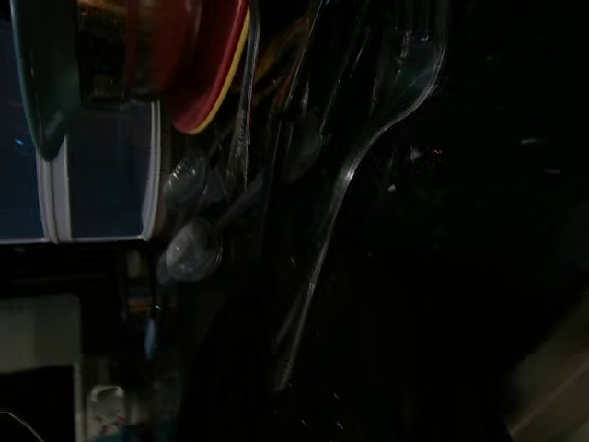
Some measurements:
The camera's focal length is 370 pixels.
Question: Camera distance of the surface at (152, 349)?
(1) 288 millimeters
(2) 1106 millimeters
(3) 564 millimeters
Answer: (3) 564 millimeters

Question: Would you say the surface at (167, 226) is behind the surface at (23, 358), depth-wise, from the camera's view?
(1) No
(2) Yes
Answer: (1) No

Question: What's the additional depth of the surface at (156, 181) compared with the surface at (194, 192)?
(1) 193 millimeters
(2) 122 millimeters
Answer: (2) 122 millimeters

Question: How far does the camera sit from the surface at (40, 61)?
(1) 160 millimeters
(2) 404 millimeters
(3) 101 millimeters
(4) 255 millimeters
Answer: (1) 160 millimeters

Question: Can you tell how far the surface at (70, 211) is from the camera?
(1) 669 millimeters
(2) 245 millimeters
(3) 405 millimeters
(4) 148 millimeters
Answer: (3) 405 millimeters

